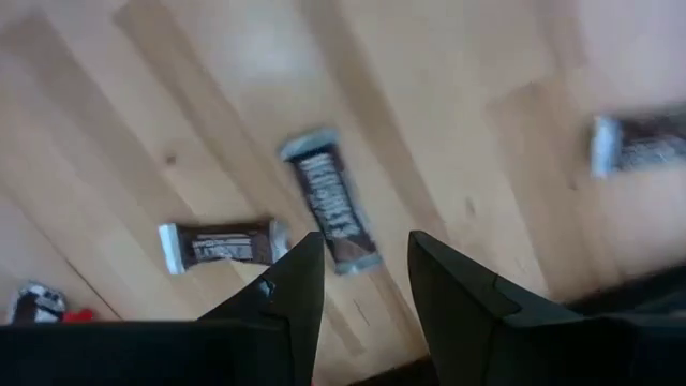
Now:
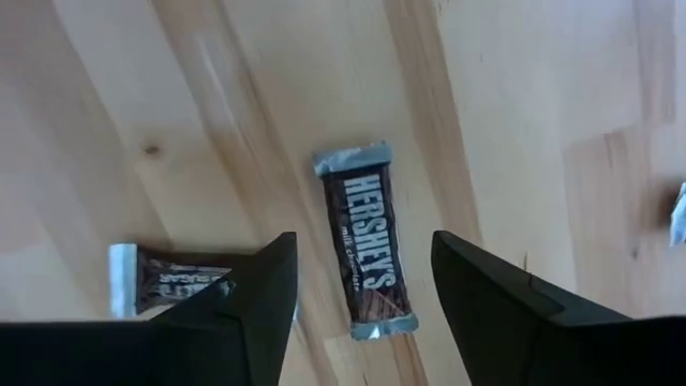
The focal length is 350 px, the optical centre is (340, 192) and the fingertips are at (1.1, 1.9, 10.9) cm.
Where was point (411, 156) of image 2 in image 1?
[352, 134]
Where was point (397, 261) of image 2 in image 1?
[355, 214]
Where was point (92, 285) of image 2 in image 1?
[154, 253]
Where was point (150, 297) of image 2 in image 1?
[190, 258]
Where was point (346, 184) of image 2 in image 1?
[304, 163]
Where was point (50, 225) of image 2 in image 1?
[120, 217]
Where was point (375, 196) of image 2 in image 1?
[327, 169]
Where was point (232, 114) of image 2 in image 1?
[216, 125]
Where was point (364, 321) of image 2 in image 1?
[342, 260]
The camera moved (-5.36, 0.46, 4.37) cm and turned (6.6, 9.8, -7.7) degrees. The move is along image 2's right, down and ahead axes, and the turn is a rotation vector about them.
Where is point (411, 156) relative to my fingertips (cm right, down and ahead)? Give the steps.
Same point in image 1: (352, 134)
Lens distortion: small
Without the rotation = (352, 134) rotated by (-6.6, -9.8, 7.7) degrees = (297, 173)
Shift in x = 297 - 411 = -114 px
Pixels from centre = 297 - 340 = -43 px
Depth = (focal length * move right - pixels from centre * move ahead) / shift = (350 * (-5.36) - (-43) * 4.37) / (-114) = (-1876 - (-187.91)) / (-114) = -1688.09 / (-114) = 14.8 cm
Right of the camera = (x - centre x) * depth / focal length = (411 - 340) * 14.8 / 350 = 3.0 cm
Down from the camera = (y - centre y) * depth / focal length = (156 - 192) * 14.8 / 350 = -1.5 cm
Offset = (right, down, depth) - fingertips = (3.0, -1.5, 14.8) - (1.1, 1.9, 10.9) = (1.9, -3.4, 3.9) cm
Between the fingers? no
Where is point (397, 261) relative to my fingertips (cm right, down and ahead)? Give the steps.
Same point in image 1: (355, 214)
Lens distortion: small
Without the rotation = (355, 214) rotated by (-6.6, -9.8, 7.7) degrees = (289, 253)
Shift in x = 289 - 397 = -108 px
Pixels from centre = 289 - 340 = -51 px
Depth = (focal length * move right - pixels from centre * move ahead) / shift = (350 * (-5.36) - (-51) * 4.37) / (-108) = (-1876 - (-222.87)) / (-108) = -1653.13 / (-108) = 15.3 cm
Right of the camera = (x - centre x) * depth / focal length = (397 - 340) * 15.3 / 350 = 2.5 cm
Down from the camera = (y - centre y) * depth / focal length = (261 - 192) * 15.3 / 350 = 3.0 cm
Offset = (right, down, depth) - fingertips = (2.5, 3.0, 15.3) - (1.1, 1.9, 10.9) = (1.4, 1.1, 4.4) cm
Between the fingers? no
